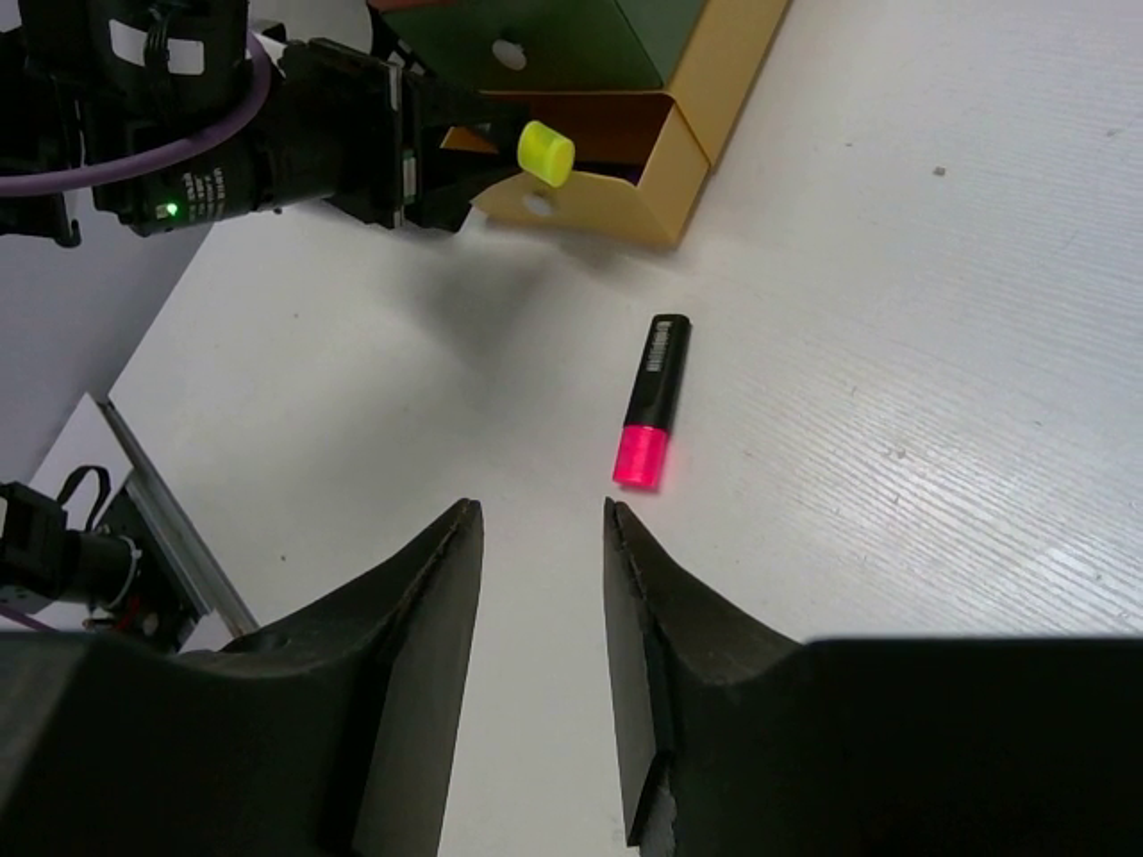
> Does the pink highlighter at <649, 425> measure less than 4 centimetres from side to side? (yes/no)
Yes
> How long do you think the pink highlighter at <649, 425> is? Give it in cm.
10.6 centimetres
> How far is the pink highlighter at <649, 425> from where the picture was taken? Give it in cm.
39.5 centimetres
